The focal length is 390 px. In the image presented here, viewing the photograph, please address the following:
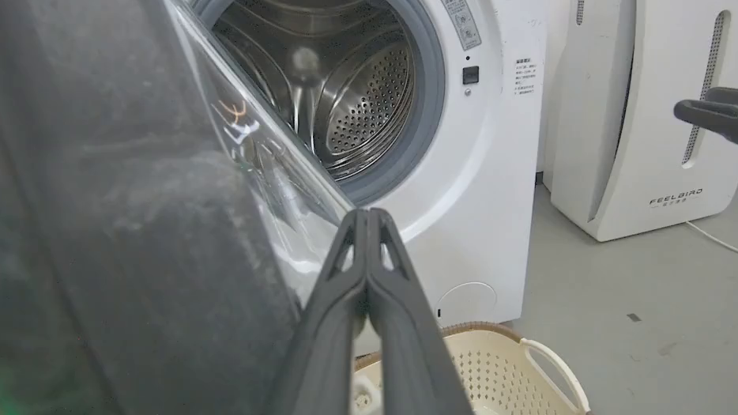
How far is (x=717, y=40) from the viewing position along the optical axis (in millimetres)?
684

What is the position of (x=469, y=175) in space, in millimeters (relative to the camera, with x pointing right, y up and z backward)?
(145, 47, -555)

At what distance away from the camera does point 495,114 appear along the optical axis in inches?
20.37

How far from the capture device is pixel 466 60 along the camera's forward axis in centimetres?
49.1

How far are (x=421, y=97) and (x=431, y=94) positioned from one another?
0.017m

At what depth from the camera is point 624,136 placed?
30.10 inches

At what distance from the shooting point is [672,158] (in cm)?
79.6

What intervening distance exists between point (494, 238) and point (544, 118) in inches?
24.89

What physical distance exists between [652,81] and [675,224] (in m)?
0.413

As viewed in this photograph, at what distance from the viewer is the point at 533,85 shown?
502 millimetres

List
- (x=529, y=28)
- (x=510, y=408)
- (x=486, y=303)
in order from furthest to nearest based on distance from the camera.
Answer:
(x=486, y=303), (x=510, y=408), (x=529, y=28)

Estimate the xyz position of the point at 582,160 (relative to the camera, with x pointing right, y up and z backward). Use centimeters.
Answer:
(50.0, 11.1, -88.7)

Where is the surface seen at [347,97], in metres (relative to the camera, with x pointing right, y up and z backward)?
(-0.049, 0.242, -0.847)

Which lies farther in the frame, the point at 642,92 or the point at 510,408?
the point at 642,92

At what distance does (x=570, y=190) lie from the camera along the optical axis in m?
0.965

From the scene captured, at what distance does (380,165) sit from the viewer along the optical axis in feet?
1.817

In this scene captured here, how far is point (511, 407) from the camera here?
0.561 meters

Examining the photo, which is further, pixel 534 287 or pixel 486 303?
pixel 534 287

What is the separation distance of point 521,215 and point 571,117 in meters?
0.437

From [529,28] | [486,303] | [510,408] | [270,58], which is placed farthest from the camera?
[270,58]

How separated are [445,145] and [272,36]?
0.461 meters

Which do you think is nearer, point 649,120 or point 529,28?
point 529,28

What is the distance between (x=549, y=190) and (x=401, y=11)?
2.910ft
